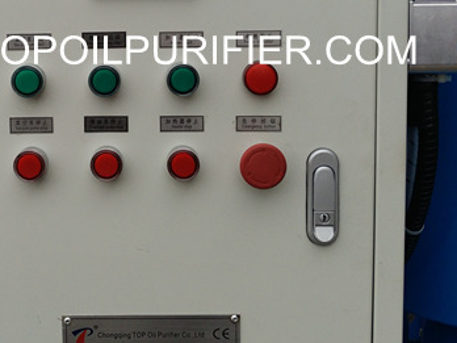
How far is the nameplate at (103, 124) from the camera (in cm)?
71.0
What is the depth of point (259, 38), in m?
0.69
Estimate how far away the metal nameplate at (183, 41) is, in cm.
69.8
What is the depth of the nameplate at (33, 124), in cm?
71.4
